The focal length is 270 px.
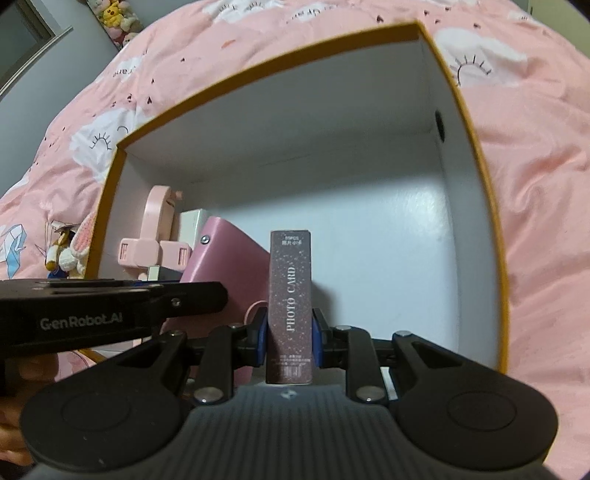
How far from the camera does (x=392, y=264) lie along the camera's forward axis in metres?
0.197

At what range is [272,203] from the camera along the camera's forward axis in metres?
0.261

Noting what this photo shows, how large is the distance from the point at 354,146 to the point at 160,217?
0.645 ft

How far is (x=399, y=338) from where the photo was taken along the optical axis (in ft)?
0.284

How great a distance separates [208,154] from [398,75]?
0.191m

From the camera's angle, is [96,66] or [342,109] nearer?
[342,109]

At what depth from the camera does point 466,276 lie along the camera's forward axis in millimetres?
143

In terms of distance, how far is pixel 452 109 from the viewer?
108 millimetres

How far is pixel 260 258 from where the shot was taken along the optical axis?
0.188 meters

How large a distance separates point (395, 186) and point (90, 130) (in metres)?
0.548

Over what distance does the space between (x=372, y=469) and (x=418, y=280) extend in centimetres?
17.1

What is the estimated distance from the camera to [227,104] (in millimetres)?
192

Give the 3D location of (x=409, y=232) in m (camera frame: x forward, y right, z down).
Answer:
(0.197, 0.091, -0.013)

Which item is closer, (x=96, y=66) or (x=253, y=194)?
(x=253, y=194)

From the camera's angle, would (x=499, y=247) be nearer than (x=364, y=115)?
Yes

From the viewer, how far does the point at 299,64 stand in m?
0.154

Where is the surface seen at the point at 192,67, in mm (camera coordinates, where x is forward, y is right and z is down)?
(372, -165, -308)
